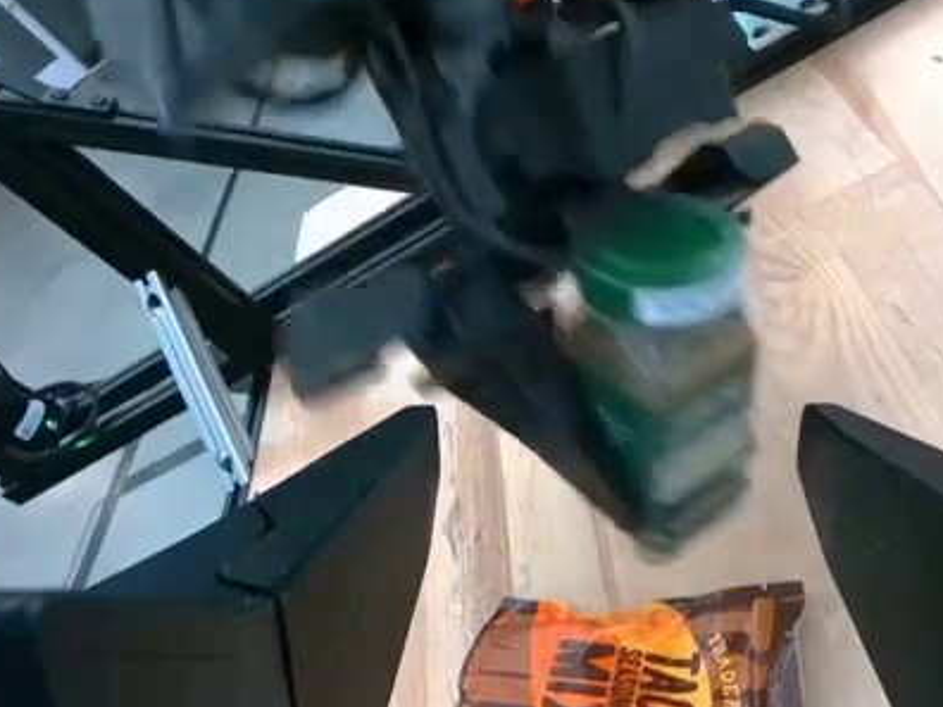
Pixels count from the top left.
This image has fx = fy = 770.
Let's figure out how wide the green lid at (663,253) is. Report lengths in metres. 0.043m.
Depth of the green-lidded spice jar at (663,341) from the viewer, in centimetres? 19.5cm.
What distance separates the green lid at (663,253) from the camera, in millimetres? 193mm.
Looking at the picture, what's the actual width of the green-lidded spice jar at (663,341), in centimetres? 4.6cm.
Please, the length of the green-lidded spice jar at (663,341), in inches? 4.2in.
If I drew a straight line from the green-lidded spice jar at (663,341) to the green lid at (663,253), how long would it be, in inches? 0.9in.
